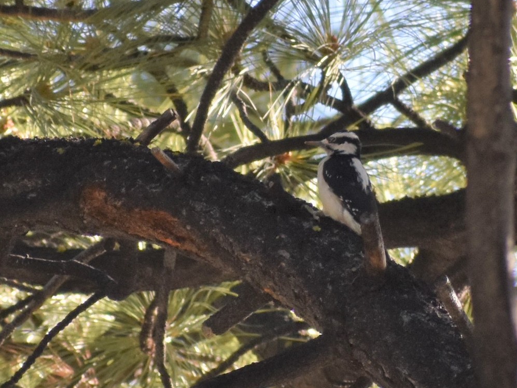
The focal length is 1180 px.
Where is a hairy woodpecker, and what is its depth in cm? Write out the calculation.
Pixel: (345, 180)
Edge pixels: (335, 133), (354, 231)
Apparent span = sqrt((354 - 335)^2 + (231 - 133)^2) = 100 px
Physical span ≈ 13.0 cm
Distance from the camera = focal length * physical span / apparent span = 1180 * 13.0 / 100 = 153.4 cm
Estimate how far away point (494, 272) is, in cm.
80.4
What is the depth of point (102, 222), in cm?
122.7
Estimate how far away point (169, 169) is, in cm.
119.2
